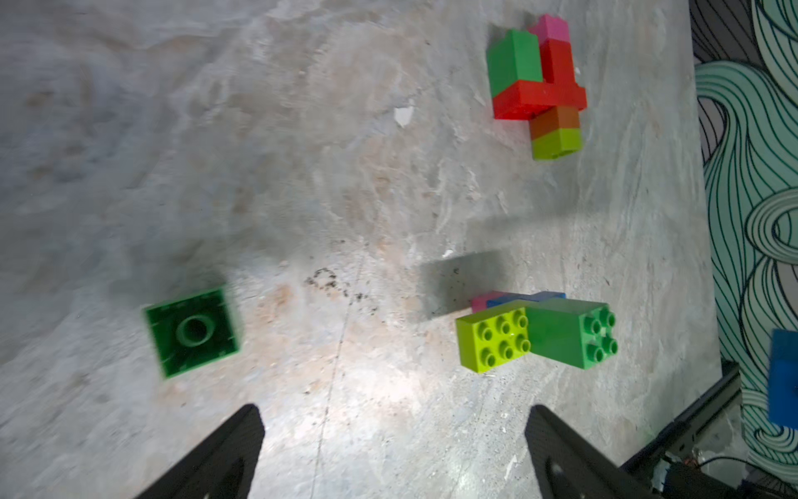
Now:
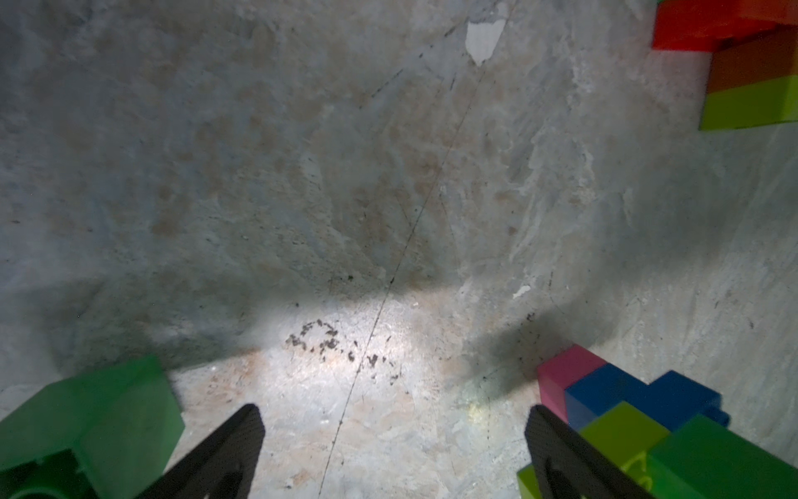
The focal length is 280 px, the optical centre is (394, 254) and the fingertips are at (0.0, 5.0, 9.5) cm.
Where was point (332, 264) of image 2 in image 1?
[331, 233]
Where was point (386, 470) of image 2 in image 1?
[374, 383]
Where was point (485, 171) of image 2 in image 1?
[414, 181]
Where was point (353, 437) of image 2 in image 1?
[349, 354]
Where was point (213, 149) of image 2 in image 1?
[266, 168]
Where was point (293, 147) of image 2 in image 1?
[308, 167]
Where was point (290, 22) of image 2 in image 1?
[306, 108]
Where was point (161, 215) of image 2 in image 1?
[237, 202]
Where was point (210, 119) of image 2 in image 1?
[265, 153]
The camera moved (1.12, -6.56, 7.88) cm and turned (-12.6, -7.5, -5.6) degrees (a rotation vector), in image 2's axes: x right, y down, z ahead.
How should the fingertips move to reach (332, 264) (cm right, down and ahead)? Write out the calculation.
In image 1: (331, 233)
Lens distortion: small
With the camera's turn undone = (331, 233) rotated by (12.6, 7.5, 5.6) degrees = (372, 166)
Shift in y = 166 - 264 = -98 px
Pixels from centre = 166 - 254 = -88 px
Depth = (focal length × move down - pixels from centre × move ahead) / shift = (280 × (-6.56) - (-88) × 7.88) / (-98) = (-1836.8 - (-693.44)) / (-98) = -1143.36 / (-98) = 11.7 cm
Right of the camera = (x - centre x) × depth / focal length = (332 - 394) × 11.7 / 280 = -2.6 cm
Down from the camera = (y - centre y) × depth / focal length = (264 - 254) × 11.7 / 280 = 0.4 cm
Offset = (right, down, depth) - fingertips = (-2.6, 0.4, 11.7) - (0.0, 5.0, 9.5) = (-2.6, -4.6, 2.2) cm
Between the fingers? no
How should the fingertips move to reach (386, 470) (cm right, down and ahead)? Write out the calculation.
In image 1: (374, 383)
Lens distortion: small
With the camera's turn undone = (374, 383) rotated by (12.6, 7.5, 5.6) degrees = (402, 313)
Shift in y = 313 - 470 = -157 px
Pixels from centre = 313 - 254 = 59 px
Depth = (focal length × move down - pixels from centre × move ahead) / shift = (280 × (-6.56) - 59 × 7.88) / (-157) = (-1836.8 - 464.92) / (-157) = -2301.72 / (-157) = 14.7 cm
Right of the camera ≈ -0.4 cm
Down from the camera ≈ 10.7 cm
Offset = (right, down, depth) - fingertips = (-0.4, 10.7, 14.7) - (0.0, 5.0, 9.5) = (-0.4, 5.7, 5.2) cm
Between the fingers? no
